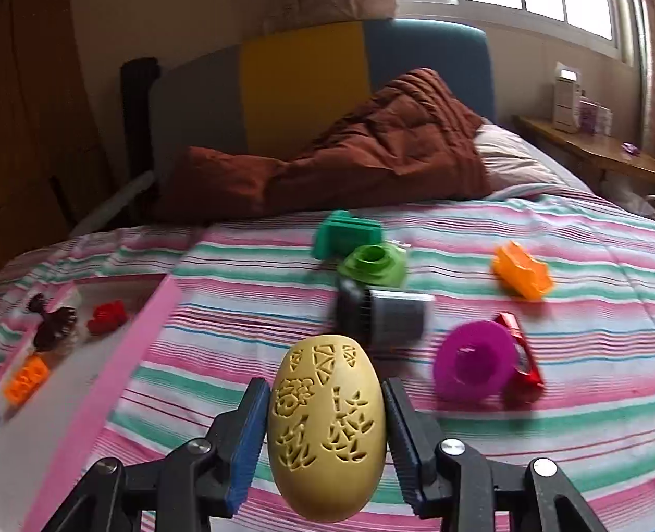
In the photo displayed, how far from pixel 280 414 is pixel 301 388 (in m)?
0.01

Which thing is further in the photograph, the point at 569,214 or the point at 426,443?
the point at 569,214

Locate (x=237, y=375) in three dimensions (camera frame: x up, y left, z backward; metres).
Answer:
(-0.078, 0.065, -0.216)

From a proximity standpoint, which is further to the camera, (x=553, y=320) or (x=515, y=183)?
(x=515, y=183)

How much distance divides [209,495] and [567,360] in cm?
25.2

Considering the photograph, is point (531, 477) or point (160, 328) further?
point (160, 328)

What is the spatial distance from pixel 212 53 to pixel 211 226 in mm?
811

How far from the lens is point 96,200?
1.21 meters

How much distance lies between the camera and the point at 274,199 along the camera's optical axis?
0.41 meters

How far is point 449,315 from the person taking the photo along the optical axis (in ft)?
0.81

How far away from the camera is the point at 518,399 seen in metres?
0.16

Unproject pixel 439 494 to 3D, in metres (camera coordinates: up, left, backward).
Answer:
(-0.054, -0.027, -0.059)

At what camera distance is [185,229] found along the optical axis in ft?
1.46

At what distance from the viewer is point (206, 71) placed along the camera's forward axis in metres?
0.85

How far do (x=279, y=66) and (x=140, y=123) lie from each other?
0.60m

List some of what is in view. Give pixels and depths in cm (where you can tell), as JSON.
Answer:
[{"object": "black-and-silver cylinder", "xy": [381, 317], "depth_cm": 19.5}, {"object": "magenta ring", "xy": [475, 367]}, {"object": "striped bedspread", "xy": [601, 440]}, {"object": "yellow carved egg", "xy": [326, 427], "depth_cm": 9.1}, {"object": "green cup", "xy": [374, 262], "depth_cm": 24.7}]

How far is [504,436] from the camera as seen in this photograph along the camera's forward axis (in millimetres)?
153

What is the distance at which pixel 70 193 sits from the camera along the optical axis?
3.414 feet
